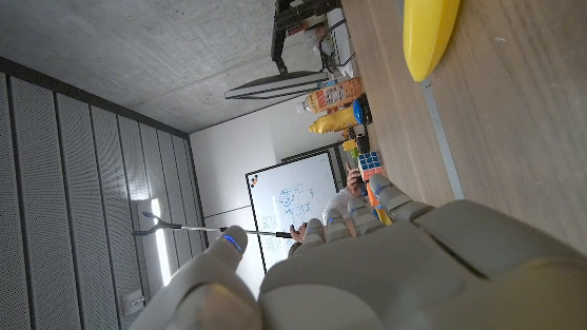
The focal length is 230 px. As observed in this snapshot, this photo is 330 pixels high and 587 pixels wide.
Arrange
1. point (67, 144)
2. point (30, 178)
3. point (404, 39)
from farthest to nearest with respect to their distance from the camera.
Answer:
point (67, 144) > point (30, 178) > point (404, 39)

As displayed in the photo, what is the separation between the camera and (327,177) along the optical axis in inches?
79.40

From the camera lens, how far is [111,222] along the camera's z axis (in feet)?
4.752

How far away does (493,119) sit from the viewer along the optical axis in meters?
0.167

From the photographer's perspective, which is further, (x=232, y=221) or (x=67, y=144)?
(x=232, y=221)

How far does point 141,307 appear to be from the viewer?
1458 mm

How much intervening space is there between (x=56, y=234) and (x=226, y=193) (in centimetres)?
136.3

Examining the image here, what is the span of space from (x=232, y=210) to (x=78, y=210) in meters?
1.255

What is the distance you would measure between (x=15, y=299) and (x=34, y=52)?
1104 millimetres

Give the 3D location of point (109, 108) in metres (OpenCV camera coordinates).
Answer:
(-1.347, -0.378, 1.689)

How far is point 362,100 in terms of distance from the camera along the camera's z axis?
2.249 feet

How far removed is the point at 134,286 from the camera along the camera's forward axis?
4.823 ft

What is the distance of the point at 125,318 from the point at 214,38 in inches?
65.69

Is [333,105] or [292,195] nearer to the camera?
[333,105]

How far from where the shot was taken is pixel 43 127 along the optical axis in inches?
49.06

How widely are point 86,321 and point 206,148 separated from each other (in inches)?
64.95

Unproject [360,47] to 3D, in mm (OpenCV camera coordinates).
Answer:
(134, -214, 487)

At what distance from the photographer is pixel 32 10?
1018mm

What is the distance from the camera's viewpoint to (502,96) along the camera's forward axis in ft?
0.512

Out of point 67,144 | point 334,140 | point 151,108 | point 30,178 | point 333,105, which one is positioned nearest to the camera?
point 333,105

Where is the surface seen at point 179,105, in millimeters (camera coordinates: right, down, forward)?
(-987, -465, 2023)

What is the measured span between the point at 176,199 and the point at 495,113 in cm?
230.7

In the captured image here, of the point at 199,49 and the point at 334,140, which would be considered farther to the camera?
the point at 334,140
